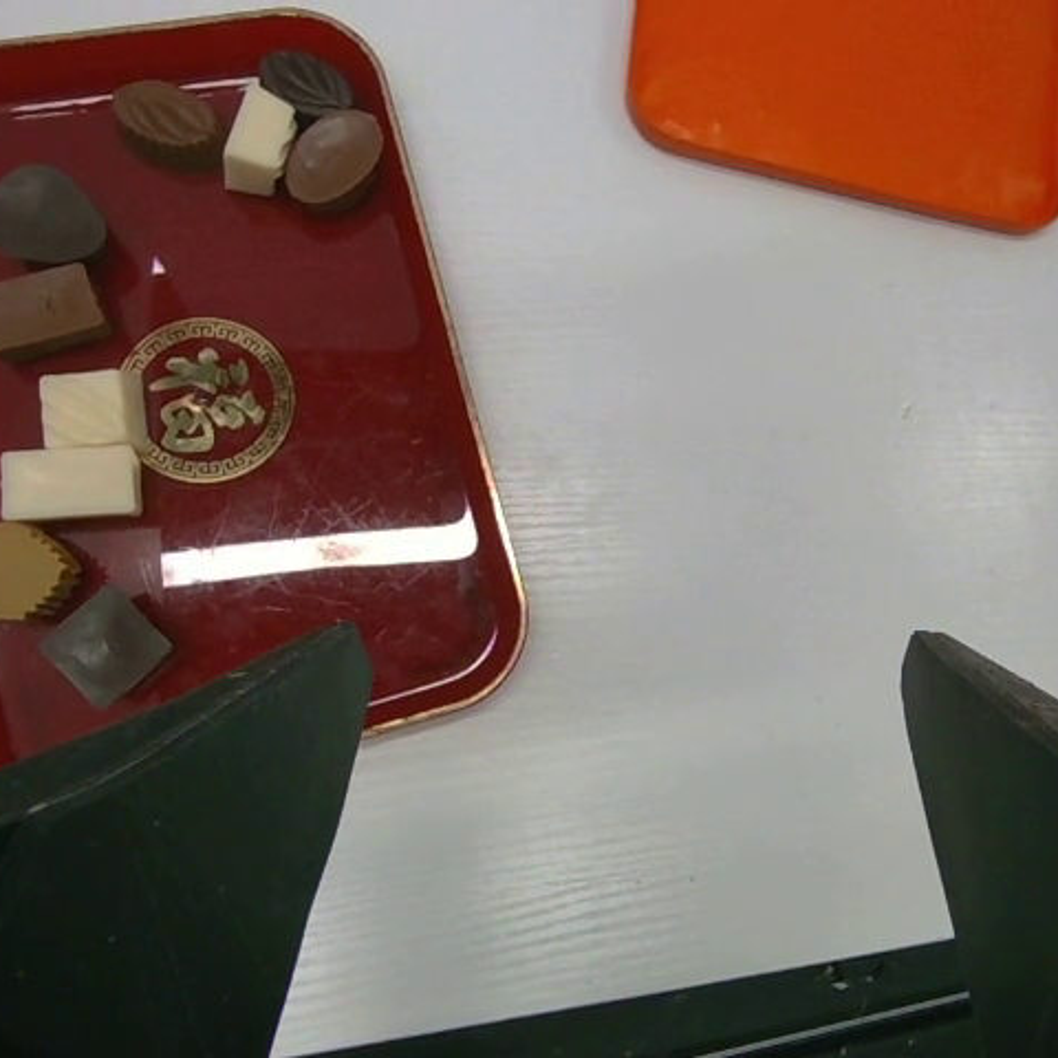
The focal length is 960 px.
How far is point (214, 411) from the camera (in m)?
0.309
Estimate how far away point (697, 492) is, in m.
0.343
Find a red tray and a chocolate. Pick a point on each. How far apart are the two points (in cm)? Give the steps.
Red tray: at (353, 534), depth ≈ 31.4 cm
Chocolate: at (40, 221), depth ≈ 28.8 cm
Offset across the image ≈ 12.9 cm
Depth offset = 31.4 - 28.8 = 2.6 cm
Total distance = √(offset across the image² + depth offset²) = √(12.9² + 2.6²) = 13.2 cm
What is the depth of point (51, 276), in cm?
28.9
